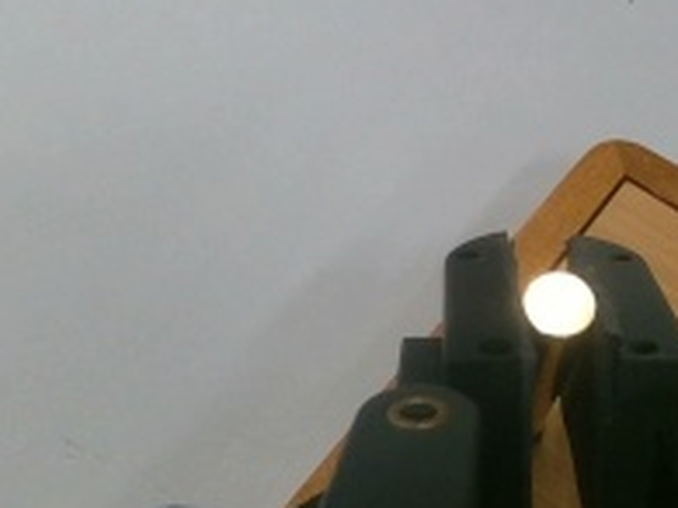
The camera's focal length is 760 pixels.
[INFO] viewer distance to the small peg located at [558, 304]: 3.5 inches
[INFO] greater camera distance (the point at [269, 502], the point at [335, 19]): the point at [335, 19]
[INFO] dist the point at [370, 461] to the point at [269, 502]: 2.5 inches
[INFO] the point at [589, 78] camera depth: 6.9 inches
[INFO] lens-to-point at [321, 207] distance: 6.2 inches
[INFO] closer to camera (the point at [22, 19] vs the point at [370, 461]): the point at [370, 461]
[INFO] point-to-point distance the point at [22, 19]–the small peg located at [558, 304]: 5.8 inches
